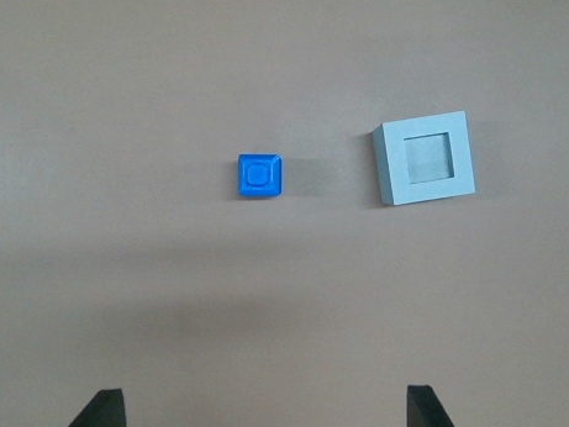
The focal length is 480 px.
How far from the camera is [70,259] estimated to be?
2.002 ft

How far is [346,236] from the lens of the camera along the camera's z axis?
59.7 cm

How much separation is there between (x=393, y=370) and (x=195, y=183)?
0.35 metres

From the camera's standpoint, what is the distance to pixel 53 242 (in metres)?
0.61

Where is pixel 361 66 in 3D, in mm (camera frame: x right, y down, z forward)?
(95, -182, 587)

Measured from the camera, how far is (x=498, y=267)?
0.59 m

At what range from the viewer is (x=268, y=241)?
0.60m

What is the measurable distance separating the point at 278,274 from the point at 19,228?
334 millimetres

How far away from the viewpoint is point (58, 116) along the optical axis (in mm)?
604

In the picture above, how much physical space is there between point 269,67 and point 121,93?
0.19 metres

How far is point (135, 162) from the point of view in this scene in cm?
60.3

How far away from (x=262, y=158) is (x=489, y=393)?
1.360 ft

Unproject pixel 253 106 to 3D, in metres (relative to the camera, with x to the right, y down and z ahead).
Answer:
(-0.038, -0.132, 0.594)

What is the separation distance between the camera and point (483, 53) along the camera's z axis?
22.86 inches

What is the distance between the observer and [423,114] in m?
0.59

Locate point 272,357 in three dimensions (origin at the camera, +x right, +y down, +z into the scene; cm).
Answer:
(-1.6, 18.4, 60.5)

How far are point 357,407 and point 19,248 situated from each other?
0.48 m

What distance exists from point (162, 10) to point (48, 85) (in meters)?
0.17
